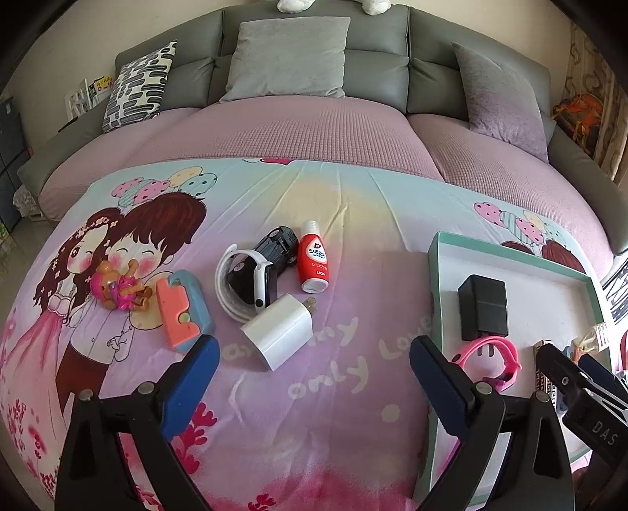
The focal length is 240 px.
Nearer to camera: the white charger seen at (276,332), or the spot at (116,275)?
white charger seen at (276,332)
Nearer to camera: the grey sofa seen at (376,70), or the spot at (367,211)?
spot at (367,211)
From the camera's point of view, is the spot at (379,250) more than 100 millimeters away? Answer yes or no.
Yes.
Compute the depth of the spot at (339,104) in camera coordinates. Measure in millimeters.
551
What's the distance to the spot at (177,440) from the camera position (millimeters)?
124
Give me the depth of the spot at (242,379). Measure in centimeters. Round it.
16
